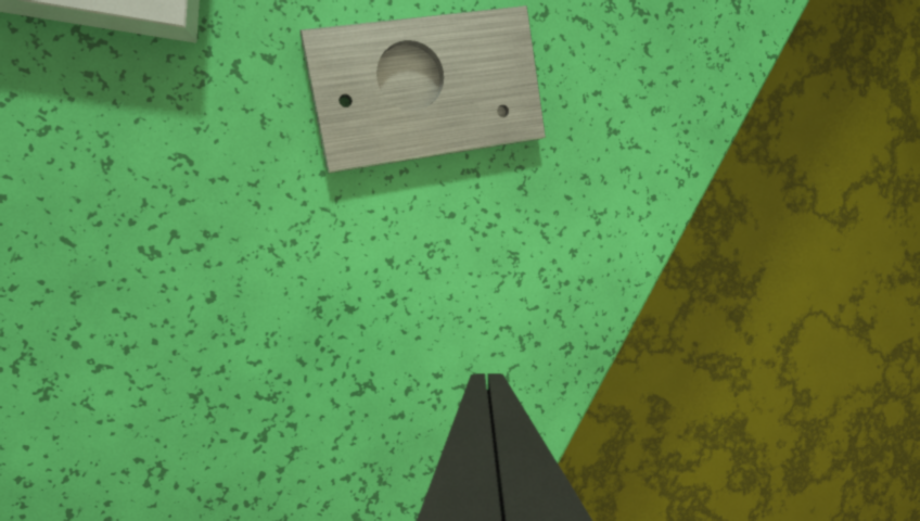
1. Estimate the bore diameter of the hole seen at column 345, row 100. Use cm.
0.5
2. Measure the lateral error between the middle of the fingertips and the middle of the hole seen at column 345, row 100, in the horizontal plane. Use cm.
8.7
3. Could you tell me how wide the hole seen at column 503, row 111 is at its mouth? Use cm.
0.5
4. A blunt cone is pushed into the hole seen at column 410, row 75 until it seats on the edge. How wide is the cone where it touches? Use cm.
2.4
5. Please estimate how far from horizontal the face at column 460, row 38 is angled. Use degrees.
0
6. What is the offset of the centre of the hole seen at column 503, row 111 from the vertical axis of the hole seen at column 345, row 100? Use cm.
5.6
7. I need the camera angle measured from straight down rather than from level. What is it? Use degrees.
15
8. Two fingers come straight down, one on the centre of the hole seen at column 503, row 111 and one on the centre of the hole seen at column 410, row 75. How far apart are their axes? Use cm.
3.6
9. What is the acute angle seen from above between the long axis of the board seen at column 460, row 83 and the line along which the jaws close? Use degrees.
9
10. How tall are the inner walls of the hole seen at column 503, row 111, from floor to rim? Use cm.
0.4
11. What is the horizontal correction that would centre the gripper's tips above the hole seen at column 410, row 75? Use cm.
9.1
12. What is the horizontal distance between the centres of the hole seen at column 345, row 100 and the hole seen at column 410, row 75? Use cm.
2.4
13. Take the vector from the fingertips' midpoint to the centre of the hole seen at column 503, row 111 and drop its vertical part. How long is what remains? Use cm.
8.4
